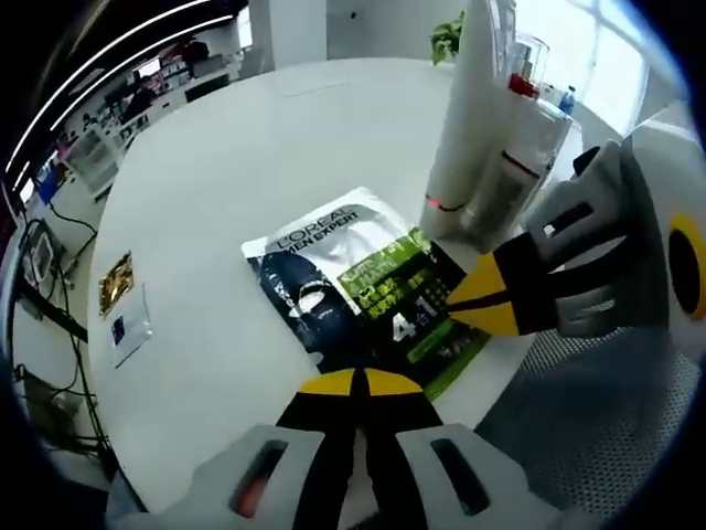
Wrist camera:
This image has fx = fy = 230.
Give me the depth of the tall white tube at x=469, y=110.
0.088 m
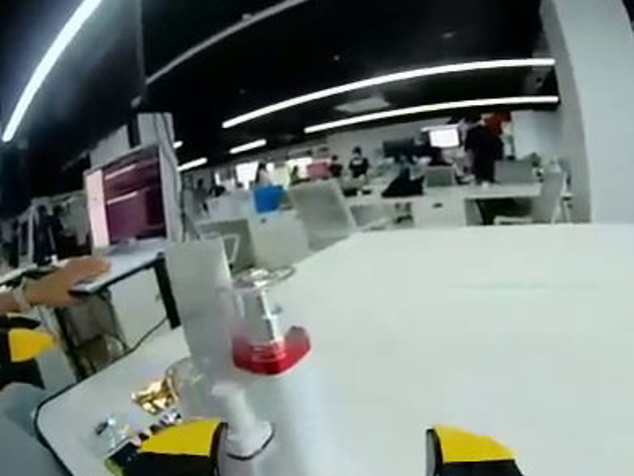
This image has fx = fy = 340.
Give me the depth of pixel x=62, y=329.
1.266 m
